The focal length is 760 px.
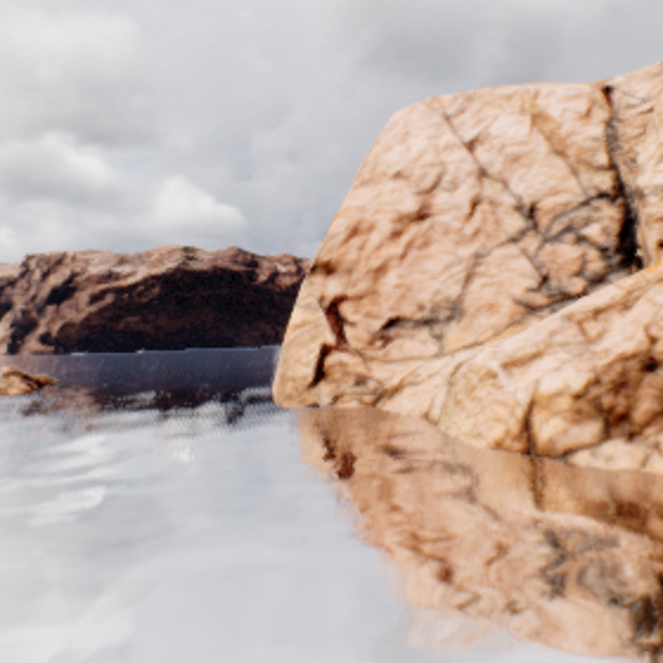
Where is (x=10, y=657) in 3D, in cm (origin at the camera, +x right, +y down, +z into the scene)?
(-780, 763, 1988)

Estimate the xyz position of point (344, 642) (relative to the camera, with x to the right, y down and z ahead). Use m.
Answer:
(0.29, 7.33, 20.28)

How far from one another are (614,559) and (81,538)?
17978 mm

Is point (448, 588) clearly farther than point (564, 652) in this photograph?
Yes

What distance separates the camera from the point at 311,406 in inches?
2237

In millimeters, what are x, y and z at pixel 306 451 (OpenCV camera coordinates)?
(-1366, 5976, 42364)

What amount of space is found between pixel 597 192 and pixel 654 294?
22.4 m

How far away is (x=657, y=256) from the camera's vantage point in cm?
4855

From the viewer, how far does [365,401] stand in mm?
57193

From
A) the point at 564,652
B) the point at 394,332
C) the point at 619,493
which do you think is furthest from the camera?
the point at 394,332

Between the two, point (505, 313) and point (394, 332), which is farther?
point (394, 332)

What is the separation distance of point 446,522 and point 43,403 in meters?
43.2

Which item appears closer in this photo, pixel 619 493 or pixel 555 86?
pixel 619 493

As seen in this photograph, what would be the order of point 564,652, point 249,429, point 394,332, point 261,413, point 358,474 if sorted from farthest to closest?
point 394,332 > point 261,413 > point 249,429 > point 358,474 > point 564,652

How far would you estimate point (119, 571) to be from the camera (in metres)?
25.3

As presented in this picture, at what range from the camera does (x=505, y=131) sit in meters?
68.6

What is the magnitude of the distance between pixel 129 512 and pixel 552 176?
46.9 m

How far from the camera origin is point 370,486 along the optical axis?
34.7 m

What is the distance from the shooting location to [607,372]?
128ft

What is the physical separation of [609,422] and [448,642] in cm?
2126

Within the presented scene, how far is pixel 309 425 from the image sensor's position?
49969 millimetres

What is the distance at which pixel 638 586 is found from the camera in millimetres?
23448

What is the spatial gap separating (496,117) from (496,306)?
1985 centimetres
